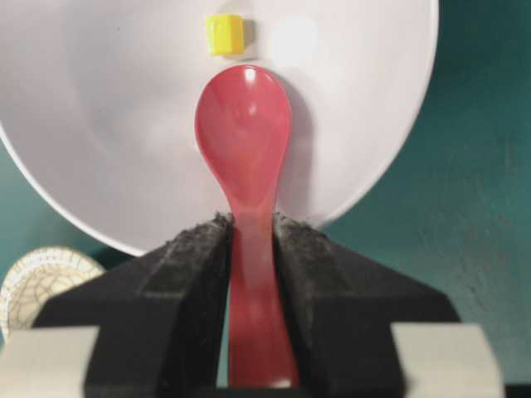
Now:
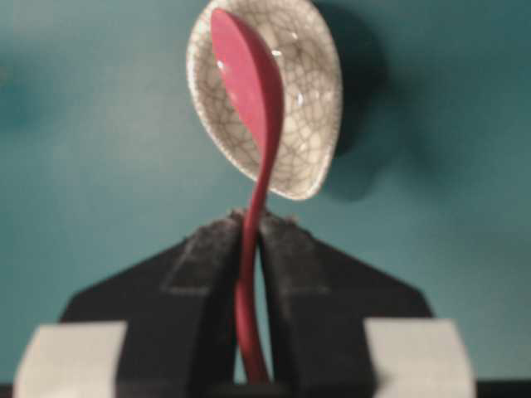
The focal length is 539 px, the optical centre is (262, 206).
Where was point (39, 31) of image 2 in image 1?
out of view
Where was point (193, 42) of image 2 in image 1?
[13, 283]
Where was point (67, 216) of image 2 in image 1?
out of view
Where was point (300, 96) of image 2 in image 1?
hidden
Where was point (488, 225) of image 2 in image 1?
out of view
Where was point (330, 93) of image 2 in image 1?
hidden
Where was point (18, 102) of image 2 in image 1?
out of view
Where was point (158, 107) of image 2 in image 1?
out of view
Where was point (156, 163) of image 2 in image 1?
out of view
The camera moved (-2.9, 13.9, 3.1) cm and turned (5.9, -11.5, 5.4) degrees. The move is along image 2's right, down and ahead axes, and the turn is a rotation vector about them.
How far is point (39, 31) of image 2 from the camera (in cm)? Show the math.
Match in image 1: out of view, so can't triangulate
Depth by eye ≈ 28.9 cm
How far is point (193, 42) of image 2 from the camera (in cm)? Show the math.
Match in image 1: (13, 283)
Lens distortion: small
Without the rotation = (13, 283) rotated by (-5.9, 11.5, -5.4) degrees = (141, 351)
Shift in y = 351 − 42 = 309 px
Pixels from centre = 351 − 206 = 145 px
Depth = (focal length × move down − pixels from centre × move ahead) ÷ shift = (539 × 13.9 − 145 × 3.1) ÷ 309 = (7492.1 − 449.5) ÷ 309 = 7042.6 ÷ 309 = 22.8 cm
